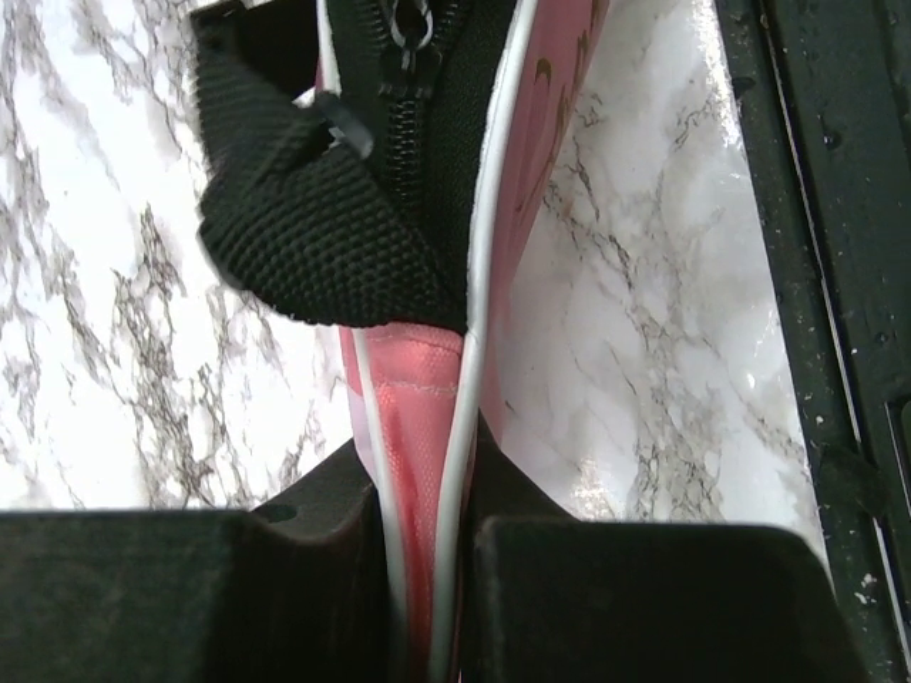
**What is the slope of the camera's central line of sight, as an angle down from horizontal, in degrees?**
about 71°

